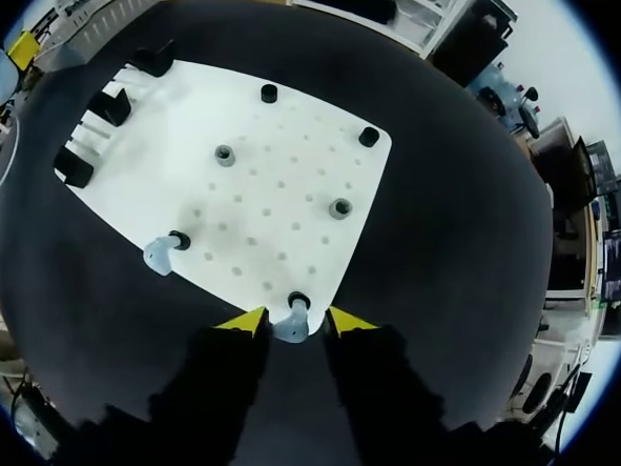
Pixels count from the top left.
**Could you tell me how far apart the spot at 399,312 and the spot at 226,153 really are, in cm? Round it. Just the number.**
16

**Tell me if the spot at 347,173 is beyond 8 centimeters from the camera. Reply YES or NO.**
YES.

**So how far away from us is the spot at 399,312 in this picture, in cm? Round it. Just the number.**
15

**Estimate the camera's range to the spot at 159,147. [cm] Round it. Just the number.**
13

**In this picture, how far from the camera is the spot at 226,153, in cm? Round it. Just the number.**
13

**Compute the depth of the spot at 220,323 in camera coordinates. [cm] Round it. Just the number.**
13

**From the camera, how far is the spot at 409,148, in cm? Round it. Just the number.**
16

